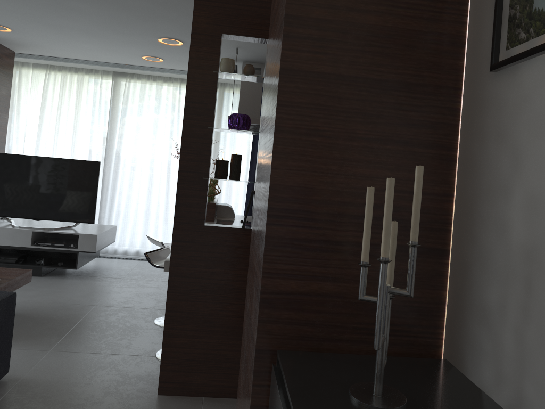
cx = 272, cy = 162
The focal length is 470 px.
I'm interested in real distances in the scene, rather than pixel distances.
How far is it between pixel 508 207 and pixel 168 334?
2.26 meters

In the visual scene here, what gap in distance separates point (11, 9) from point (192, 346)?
3.33 metres

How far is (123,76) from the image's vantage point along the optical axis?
6.63 meters

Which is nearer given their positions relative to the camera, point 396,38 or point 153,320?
point 396,38

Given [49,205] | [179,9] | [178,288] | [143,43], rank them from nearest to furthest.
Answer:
1. [178,288]
2. [179,9]
3. [143,43]
4. [49,205]

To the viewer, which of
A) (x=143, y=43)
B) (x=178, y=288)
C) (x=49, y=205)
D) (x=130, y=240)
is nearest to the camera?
(x=178, y=288)

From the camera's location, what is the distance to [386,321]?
845mm

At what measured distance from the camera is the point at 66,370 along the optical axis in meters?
2.88

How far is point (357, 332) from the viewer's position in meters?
1.07

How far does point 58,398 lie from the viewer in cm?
254

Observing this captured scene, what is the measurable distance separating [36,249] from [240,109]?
2643 millimetres

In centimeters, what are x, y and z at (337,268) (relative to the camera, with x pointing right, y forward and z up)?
(15, 107, -24)

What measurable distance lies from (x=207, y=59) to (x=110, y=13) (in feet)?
5.66

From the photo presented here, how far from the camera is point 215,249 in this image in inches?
107

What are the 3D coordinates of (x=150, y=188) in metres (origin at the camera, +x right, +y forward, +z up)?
(-1.71, 6.58, -0.36)

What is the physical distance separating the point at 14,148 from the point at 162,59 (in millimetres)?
2698

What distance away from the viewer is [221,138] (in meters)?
6.76

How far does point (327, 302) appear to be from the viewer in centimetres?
106

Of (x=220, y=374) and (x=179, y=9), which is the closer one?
(x=220, y=374)

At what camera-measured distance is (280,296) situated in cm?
106

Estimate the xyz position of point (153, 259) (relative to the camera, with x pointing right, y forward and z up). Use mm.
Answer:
(-812, 3211, -659)

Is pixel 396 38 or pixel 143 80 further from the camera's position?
pixel 143 80

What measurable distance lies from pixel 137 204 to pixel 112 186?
42cm
